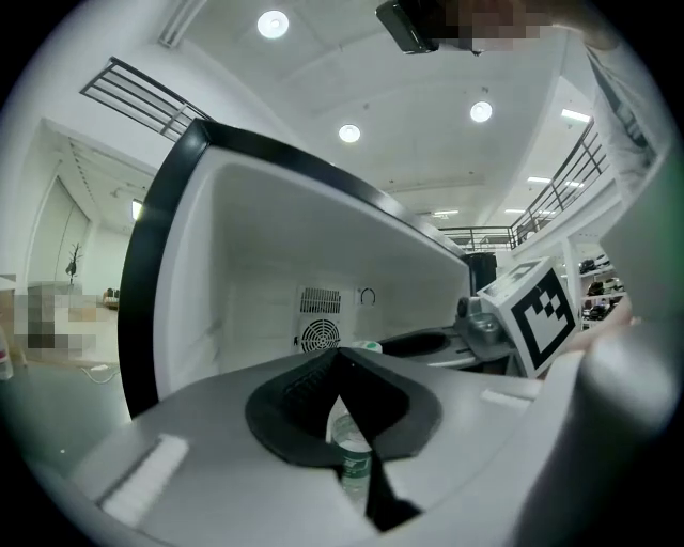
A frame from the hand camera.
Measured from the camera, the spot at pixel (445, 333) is 14 centimeters away.
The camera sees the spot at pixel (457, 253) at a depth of 23 centimeters.
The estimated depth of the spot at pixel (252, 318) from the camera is 25 centimeters.
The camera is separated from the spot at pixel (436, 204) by 515 centimeters.
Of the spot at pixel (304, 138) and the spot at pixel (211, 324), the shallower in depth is the spot at pixel (211, 324).
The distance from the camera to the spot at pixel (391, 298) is 39 centimeters.
